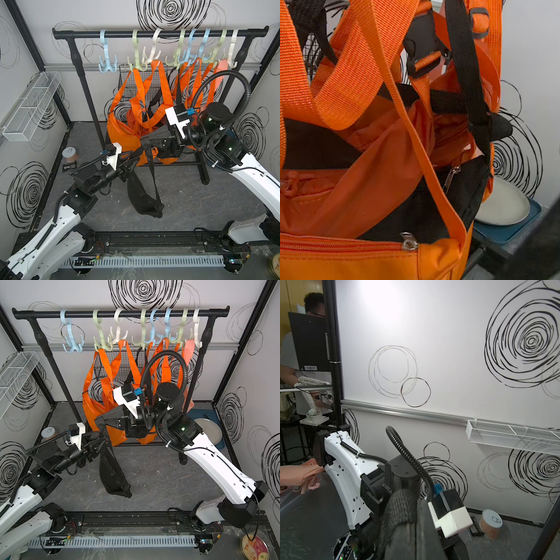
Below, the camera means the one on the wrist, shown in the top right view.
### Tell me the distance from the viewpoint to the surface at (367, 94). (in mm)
Looks like 220mm.

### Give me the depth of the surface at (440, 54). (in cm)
27.6cm from the camera.

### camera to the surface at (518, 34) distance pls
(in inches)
29.8in or so.

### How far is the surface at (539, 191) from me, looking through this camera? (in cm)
80.0cm or so.

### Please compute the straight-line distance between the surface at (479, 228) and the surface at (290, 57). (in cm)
I get 55.9cm.

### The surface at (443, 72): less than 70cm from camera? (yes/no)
Yes.

